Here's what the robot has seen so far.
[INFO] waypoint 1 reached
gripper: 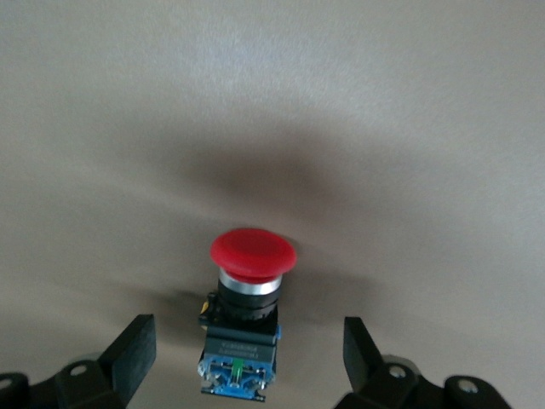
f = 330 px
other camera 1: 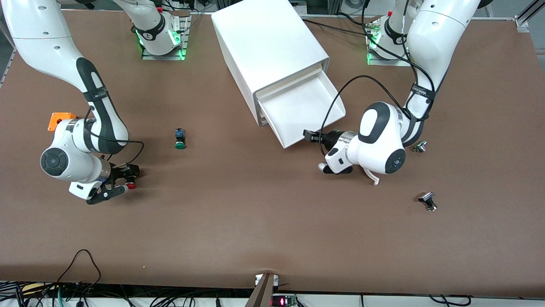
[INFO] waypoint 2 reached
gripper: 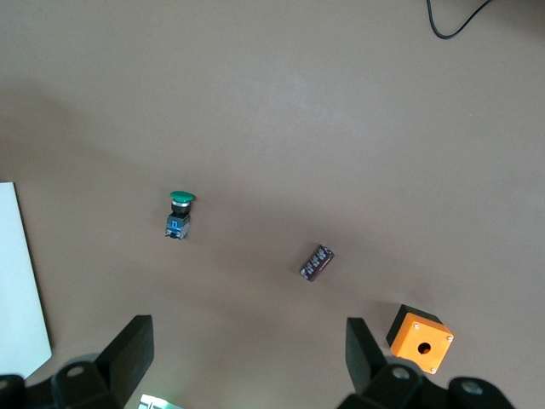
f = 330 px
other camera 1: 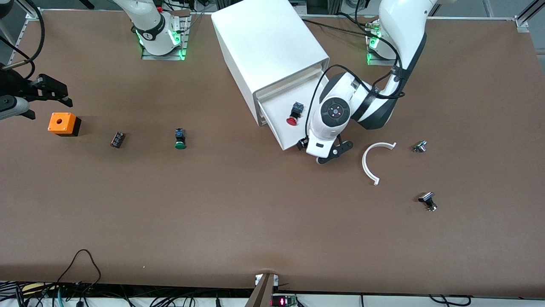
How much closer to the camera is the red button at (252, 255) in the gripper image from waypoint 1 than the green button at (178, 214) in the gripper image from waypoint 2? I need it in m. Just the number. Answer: 0.421
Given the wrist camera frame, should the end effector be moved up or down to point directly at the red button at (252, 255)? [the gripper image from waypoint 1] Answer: up
